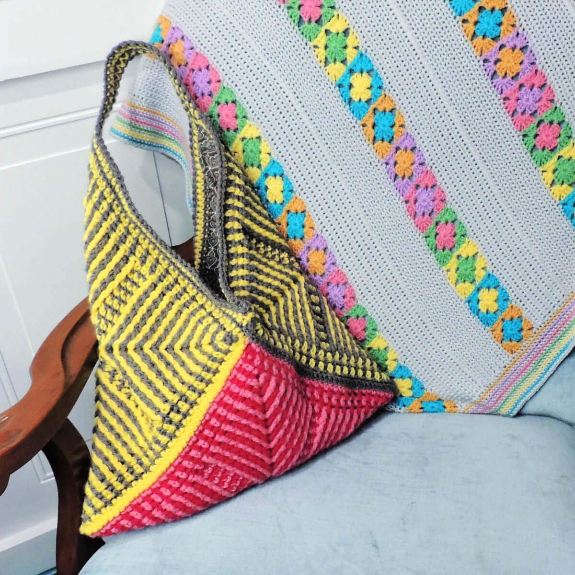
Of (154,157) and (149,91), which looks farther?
(154,157)

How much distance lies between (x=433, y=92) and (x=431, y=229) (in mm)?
190

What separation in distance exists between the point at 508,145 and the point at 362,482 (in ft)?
1.68

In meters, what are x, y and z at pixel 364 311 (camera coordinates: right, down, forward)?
(0.12, 0.04, 0.82)

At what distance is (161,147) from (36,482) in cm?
73

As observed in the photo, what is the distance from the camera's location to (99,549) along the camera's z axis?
0.70m

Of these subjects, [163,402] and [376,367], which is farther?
[376,367]

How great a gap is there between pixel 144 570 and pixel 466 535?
0.39 metres

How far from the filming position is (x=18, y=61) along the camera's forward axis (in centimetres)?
83

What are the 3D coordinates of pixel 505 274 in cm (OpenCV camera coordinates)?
(32, -2, 80)

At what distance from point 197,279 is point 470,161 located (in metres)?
0.42

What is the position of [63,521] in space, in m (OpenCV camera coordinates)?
(-0.30, 0.31, 0.72)

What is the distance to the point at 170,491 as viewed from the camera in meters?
0.66

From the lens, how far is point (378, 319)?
82 cm

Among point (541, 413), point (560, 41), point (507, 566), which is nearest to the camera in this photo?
point (507, 566)

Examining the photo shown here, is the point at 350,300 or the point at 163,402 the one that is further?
the point at 350,300

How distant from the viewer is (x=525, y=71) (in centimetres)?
74

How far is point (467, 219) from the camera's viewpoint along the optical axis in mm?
783

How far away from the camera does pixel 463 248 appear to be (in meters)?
0.79

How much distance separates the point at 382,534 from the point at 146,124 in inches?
26.4

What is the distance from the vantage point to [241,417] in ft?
2.13

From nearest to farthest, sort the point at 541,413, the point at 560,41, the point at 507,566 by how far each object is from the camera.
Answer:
the point at 507,566
the point at 560,41
the point at 541,413

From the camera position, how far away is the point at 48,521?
3.76 ft
